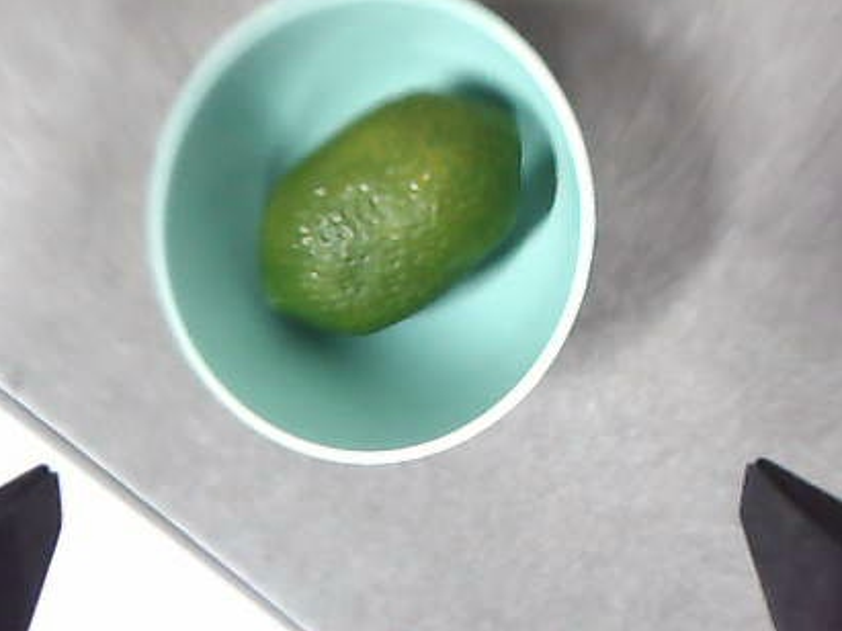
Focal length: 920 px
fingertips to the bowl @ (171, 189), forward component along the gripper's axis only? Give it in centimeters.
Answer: 15.1
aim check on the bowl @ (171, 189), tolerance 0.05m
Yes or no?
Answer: No
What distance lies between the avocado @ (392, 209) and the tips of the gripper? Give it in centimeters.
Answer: 12.3
